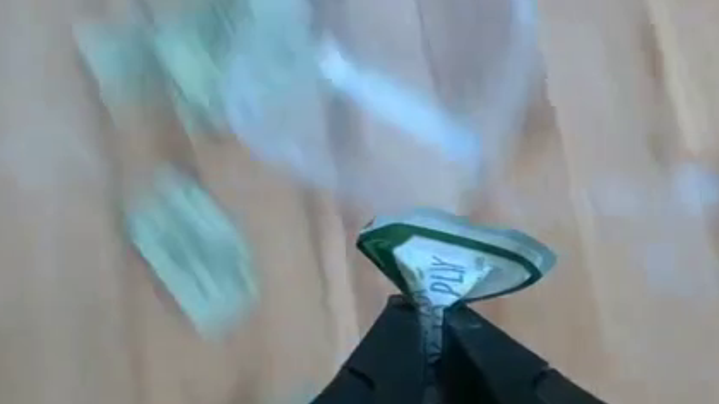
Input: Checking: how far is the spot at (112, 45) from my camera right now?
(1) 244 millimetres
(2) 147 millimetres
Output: 1
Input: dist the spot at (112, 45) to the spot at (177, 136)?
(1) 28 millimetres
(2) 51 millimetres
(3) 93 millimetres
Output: 2
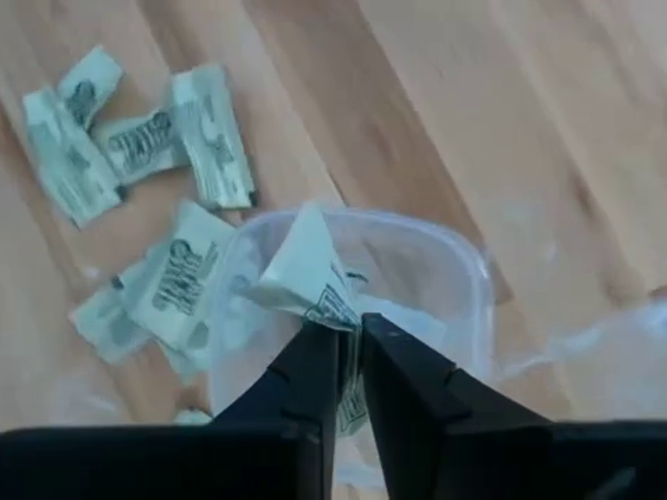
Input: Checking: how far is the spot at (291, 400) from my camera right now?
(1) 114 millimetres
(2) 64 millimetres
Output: 2
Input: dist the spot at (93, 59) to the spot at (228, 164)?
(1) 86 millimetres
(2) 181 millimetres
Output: 1
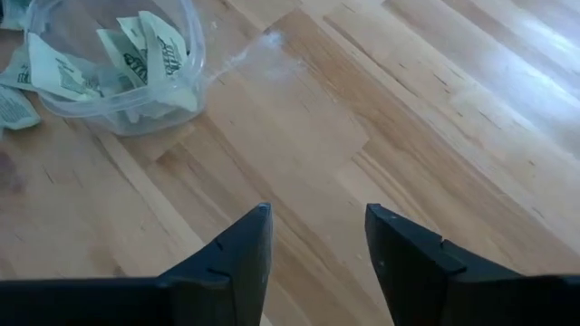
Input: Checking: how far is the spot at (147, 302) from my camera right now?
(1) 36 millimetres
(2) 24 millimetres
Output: 1
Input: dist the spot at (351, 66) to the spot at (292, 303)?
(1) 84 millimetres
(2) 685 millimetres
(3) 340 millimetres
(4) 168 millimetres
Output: 4
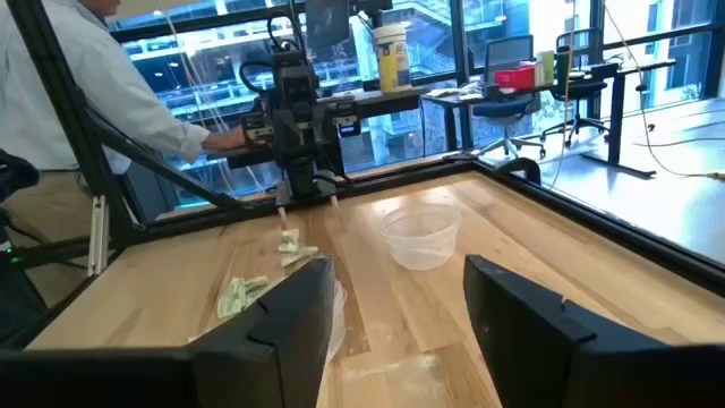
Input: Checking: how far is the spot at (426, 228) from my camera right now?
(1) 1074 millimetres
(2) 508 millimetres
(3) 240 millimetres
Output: 2
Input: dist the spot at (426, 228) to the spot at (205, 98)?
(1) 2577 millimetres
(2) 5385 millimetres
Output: 1
